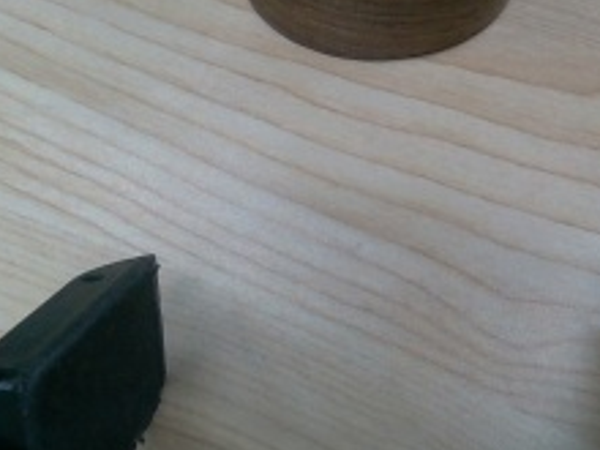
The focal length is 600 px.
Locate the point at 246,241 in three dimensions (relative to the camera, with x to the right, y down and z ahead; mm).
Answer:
(-10, 3, 116)

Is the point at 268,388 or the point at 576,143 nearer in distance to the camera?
the point at 268,388

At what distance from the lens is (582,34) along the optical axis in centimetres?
13.9

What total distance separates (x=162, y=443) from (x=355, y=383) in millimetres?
34

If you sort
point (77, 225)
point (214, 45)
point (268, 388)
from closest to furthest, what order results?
point (268, 388) < point (77, 225) < point (214, 45)

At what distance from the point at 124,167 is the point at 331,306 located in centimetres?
5.4

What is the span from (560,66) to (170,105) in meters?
0.089

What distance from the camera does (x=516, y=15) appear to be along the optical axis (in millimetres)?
144

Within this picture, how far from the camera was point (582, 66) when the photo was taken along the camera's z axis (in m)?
0.134

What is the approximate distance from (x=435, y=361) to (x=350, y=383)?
0.015 m

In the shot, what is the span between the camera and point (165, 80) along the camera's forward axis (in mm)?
140

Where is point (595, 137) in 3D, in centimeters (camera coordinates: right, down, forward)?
(6.3, -1.9, 12.3)

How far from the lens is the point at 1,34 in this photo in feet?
0.497

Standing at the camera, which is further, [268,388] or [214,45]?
[214,45]

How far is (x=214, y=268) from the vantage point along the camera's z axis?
114 millimetres

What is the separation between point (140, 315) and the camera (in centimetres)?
8.4

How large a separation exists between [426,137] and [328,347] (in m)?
0.051

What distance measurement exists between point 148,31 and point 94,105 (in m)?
0.025

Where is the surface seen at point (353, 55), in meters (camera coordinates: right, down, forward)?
(0.012, -0.038, 0.138)

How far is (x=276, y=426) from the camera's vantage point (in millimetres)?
98

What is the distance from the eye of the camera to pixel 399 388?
0.099 m

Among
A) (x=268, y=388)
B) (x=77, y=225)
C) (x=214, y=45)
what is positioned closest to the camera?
(x=268, y=388)

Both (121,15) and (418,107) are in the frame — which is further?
(121,15)
